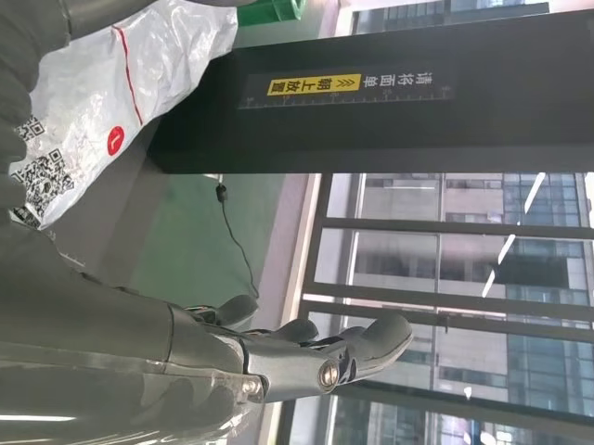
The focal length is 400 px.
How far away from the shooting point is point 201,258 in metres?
0.542

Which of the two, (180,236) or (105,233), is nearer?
(105,233)

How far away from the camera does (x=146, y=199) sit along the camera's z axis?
39.8 centimetres

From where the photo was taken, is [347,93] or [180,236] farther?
[180,236]

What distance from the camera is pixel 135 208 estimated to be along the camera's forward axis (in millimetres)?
384

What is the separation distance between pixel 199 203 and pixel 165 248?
0.082m

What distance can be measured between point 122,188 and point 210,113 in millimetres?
110

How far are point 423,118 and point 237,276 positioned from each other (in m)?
0.416

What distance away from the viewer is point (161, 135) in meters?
0.399

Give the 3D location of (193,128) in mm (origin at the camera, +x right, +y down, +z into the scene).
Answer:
(-101, -92, 390)

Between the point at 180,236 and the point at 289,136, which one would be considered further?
the point at 180,236

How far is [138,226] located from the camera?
1.276 feet

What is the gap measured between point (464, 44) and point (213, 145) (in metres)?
0.236

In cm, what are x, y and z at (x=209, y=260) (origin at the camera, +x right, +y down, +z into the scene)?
(-12.2, 5.3, 55.8)

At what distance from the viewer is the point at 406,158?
1.046ft

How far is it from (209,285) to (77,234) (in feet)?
0.851

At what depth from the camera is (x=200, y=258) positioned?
1.767 feet

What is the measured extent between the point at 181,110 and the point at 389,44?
0.694ft

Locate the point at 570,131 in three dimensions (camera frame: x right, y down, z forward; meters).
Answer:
(0.191, -0.064, 0.277)

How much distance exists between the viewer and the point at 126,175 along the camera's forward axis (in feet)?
1.220

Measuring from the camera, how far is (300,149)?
1.116ft
